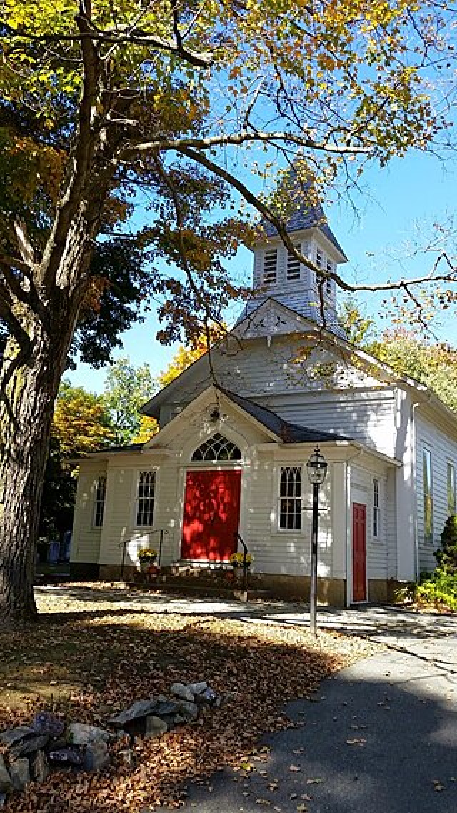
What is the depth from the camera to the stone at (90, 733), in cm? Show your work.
Edges: (66, 731), (109, 740)
Real span across the line of sight ≈ 28.2 cm
Apparent span = √((109 − 66)² + (740 − 731)²) = 44 px
Focal length ≈ 640 px
Distance from the camera = focal length × real span / apparent span = 640 × 28.2 / 44 = 410.2 cm
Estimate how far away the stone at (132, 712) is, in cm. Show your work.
Edges: (114, 726), (155, 700)
Real span across the line of sight ≈ 35.4 cm
Apparent span = √((155 − 114)² + (726 − 700)²) = 49 px
Distance from the camera = focal length × real span / apparent span = 640 × 35.4 / 49 = 462.4 cm
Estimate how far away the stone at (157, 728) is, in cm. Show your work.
Edges: (144, 728), (168, 728)
Real span across the line of sight ≈ 17.1 cm
Apparent span = 168 − 144 = 24 px
Distance from the camera = focal length × real span / apparent span = 640 × 17.1 / 24 = 456.0 cm
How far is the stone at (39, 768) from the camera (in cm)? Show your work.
Edges: (37, 751), (42, 781)
Real span across the line of sight ≈ 18.5 cm
Apparent span = √((42 − 37)² + (781 − 751)²) = 30 px
Distance from the camera = focal length × real span / apparent span = 640 × 18.5 / 30 = 394.7 cm
